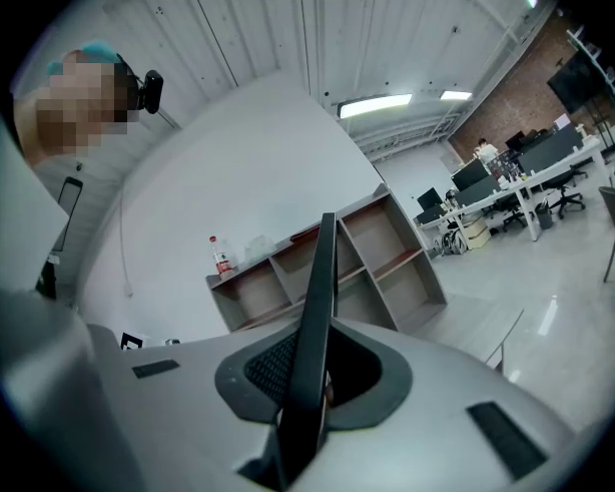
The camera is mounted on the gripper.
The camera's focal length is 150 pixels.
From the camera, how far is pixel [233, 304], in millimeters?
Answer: It's roughly 669 mm from the lens.
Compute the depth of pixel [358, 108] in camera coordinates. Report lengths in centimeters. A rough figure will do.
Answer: Approximately 132 cm.
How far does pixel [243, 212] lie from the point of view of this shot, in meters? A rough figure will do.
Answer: It's roughly 0.74 m from the lens.
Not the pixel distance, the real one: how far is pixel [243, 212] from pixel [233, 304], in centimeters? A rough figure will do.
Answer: Approximately 46 cm.
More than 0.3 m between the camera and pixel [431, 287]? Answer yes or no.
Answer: yes
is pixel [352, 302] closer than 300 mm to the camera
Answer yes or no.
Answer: no
